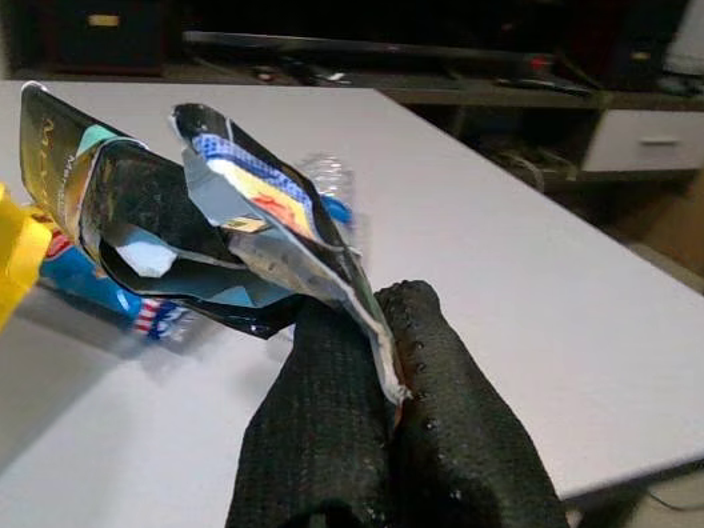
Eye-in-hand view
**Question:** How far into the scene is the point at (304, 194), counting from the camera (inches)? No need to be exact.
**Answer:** approximately 3 inches

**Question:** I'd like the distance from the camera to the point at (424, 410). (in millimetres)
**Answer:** approximately 63 millimetres

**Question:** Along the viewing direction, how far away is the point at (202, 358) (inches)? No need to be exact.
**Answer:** approximately 11 inches

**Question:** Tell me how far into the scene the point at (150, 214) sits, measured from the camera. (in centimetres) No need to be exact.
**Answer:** approximately 10 centimetres

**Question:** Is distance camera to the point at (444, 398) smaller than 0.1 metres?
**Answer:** yep

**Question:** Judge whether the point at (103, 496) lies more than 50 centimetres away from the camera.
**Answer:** nope

